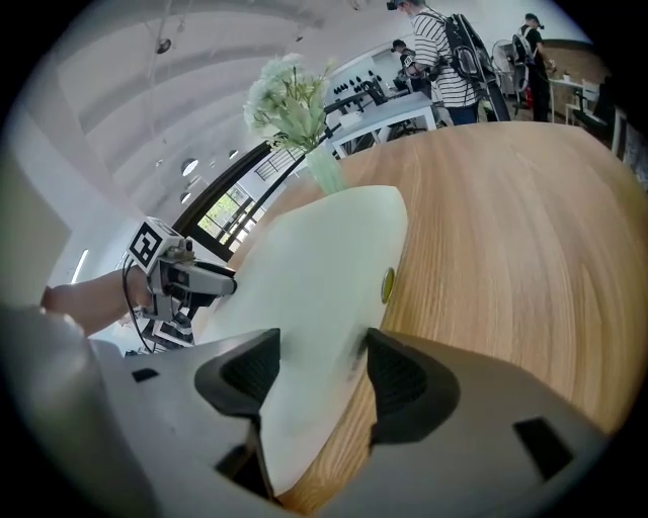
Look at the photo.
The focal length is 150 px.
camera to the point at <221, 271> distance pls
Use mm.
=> 248 mm.
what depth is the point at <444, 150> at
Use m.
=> 0.240 m.
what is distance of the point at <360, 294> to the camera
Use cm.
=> 9.0 cm.
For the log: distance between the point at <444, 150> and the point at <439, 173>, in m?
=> 0.105 m.
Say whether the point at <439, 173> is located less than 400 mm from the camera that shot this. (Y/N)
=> Y.
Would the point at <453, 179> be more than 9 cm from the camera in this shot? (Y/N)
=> Y.
